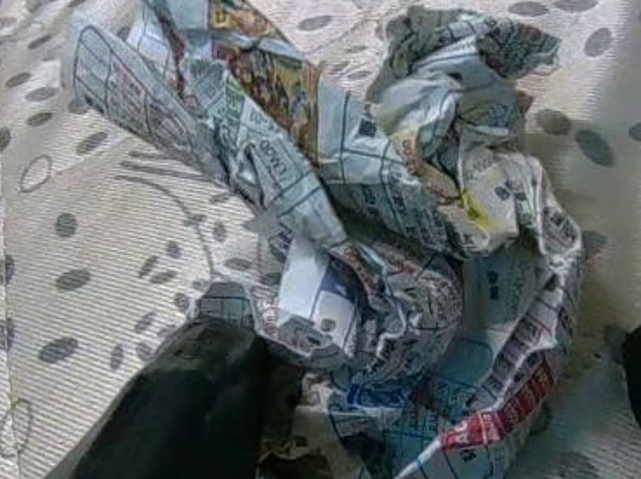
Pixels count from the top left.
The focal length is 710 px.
In this image, the depth of the surface at (351, 124) is roughly 92 mm.
The real-world distance between the surface at (544, 275) and the crumpled newspaper ball at pixel (374, 283) is approximately 26 mm.
The distance of the surface at (416, 282) from the surface at (52, 261) is about 95 mm.
Of the two, the surface at (334, 157) and the surface at (160, 207), the farther is the surface at (160, 207).
